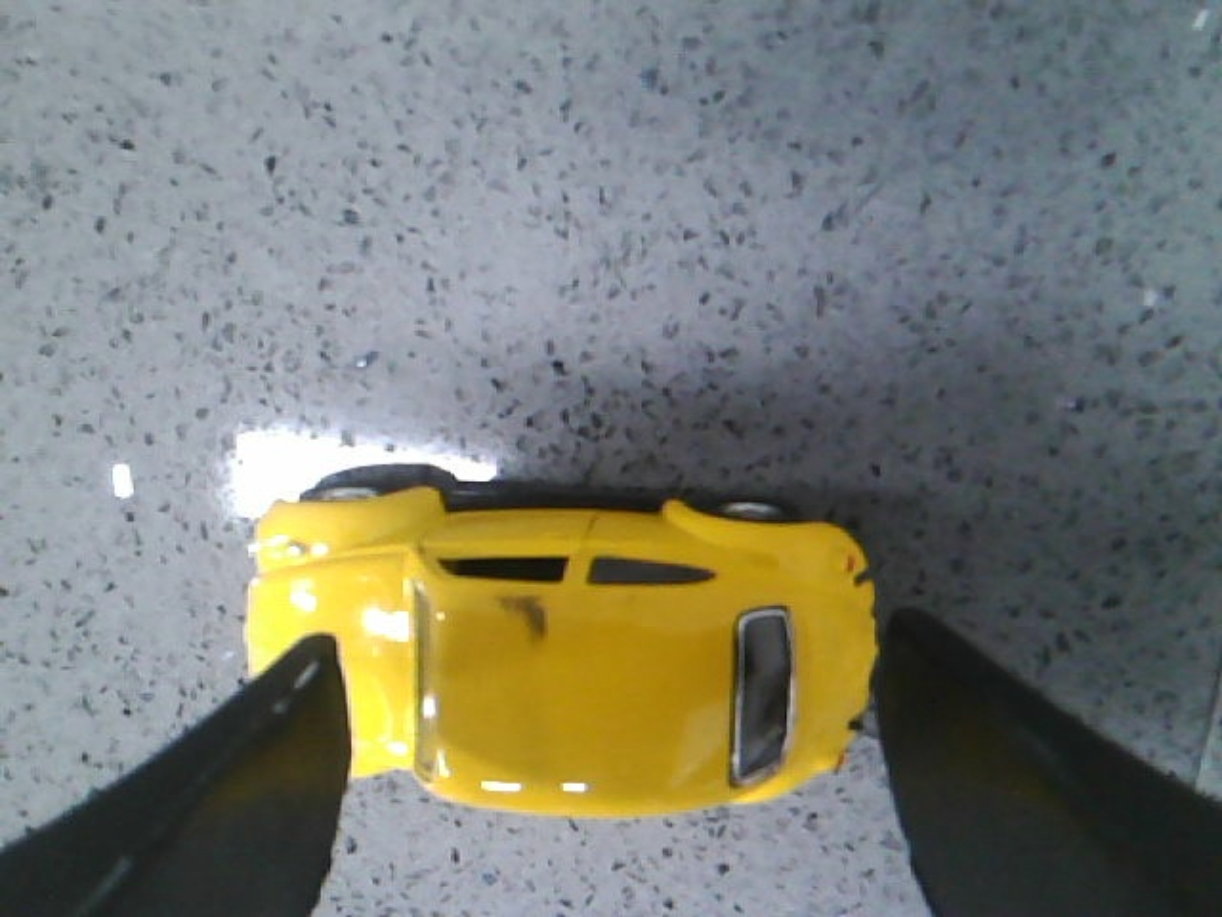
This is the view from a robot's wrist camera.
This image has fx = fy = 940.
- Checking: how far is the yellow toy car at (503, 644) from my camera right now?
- 134mm
